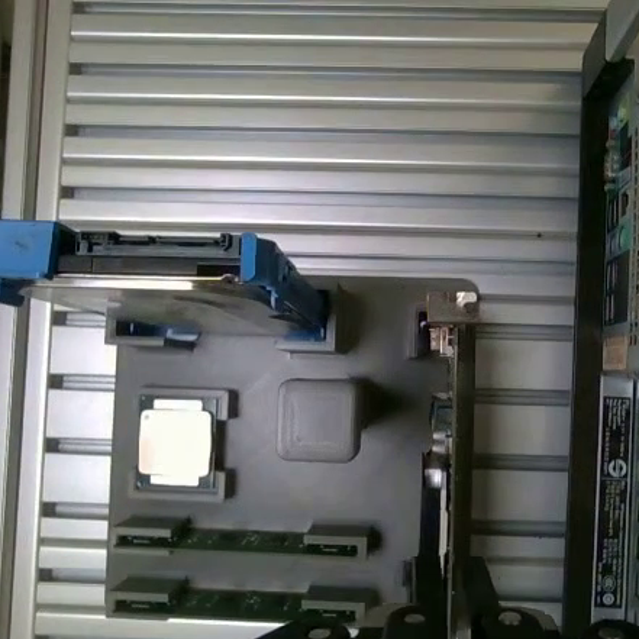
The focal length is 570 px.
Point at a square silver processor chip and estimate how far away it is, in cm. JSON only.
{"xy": [176, 431], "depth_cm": 32.9}
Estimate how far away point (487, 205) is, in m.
0.351
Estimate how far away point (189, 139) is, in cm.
35.9
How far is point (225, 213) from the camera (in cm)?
35.6
